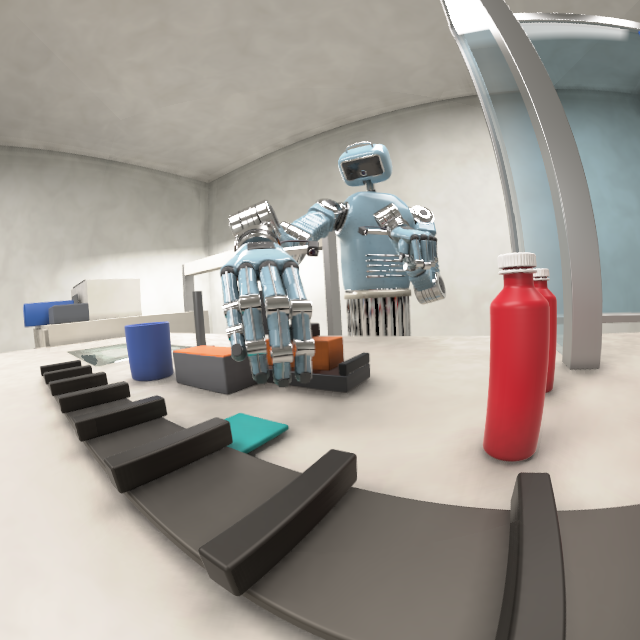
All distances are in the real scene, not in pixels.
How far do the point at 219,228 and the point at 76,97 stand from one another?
279.9cm

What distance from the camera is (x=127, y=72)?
1.454 meters

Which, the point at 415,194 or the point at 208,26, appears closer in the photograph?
the point at 208,26

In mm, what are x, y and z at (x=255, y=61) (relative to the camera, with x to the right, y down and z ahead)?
(-531, -2129, 1741)

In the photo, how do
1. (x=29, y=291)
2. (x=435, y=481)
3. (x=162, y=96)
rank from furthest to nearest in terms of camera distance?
(x=29, y=291) > (x=162, y=96) > (x=435, y=481)

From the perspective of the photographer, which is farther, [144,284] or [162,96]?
[144,284]

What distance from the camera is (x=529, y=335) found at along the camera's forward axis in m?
0.137

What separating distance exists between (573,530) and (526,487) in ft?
0.108

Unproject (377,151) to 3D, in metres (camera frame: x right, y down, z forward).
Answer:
(0.199, -0.584, 0.899)

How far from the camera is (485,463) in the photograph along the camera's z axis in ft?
0.500

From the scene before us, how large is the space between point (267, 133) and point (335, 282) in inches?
87.88

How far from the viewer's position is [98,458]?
0.150 meters

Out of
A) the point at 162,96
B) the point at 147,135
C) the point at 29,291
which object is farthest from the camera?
the point at 147,135

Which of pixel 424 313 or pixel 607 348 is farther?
pixel 424 313

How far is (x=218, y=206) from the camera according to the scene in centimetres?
408.2

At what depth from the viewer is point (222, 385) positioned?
34.4 cm

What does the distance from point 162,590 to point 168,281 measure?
164.56 inches

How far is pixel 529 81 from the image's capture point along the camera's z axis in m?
0.263

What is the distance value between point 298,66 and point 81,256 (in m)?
3.031

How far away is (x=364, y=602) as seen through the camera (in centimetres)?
6.3

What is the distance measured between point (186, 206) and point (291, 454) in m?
4.531

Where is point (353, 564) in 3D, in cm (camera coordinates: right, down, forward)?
(1.2, 8.9, 8.2)

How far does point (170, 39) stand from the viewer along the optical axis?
126.8cm
